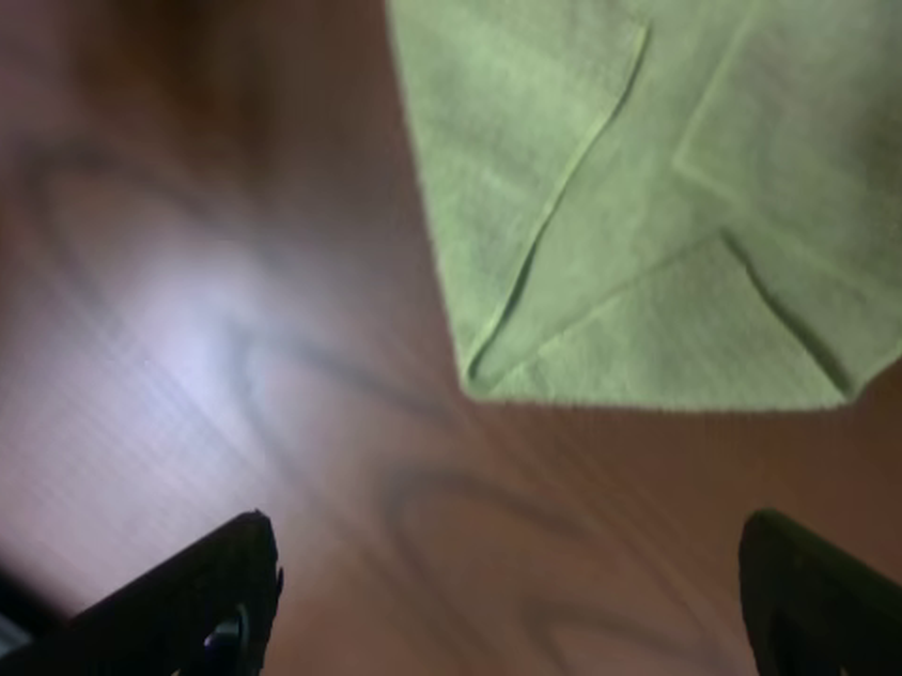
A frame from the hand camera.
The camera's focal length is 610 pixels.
### The green cloth at x=675, y=143: how do the jaws need to move on all three axes to get there?
[a] 7 cm to the left / 4 cm down / 19 cm forward
[b] 7 cm to the left / 4 cm up / 19 cm forward
[c] 7 cm to the right / 4 cm down / 19 cm forward
[d] 7 cm to the right / 4 cm up / 19 cm forward
[d] 7 cm to the right / 4 cm up / 19 cm forward

